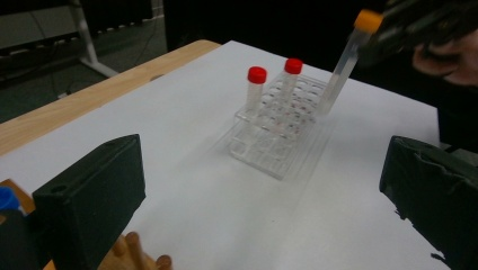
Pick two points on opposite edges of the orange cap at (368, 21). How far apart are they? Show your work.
Actual size ≈ 2.1 cm
Edge pixels: (358, 16), (379, 26)
Size in pixels = √((379 − 358)² + (26 − 16)²) = 23 px
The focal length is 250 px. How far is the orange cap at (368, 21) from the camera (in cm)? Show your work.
Distance from the camera = focal length × actual size ÷ size in pixels = 250 × 2.1 ÷ 23 = 22.8 cm
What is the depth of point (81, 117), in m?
0.370
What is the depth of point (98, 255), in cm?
6.5
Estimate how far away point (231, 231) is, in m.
0.259
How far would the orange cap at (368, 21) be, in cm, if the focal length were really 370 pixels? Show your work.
Distance from the camera = focal length × actual size ÷ size in pixels = 370 × 2.1 ÷ 23 = 33.8 cm
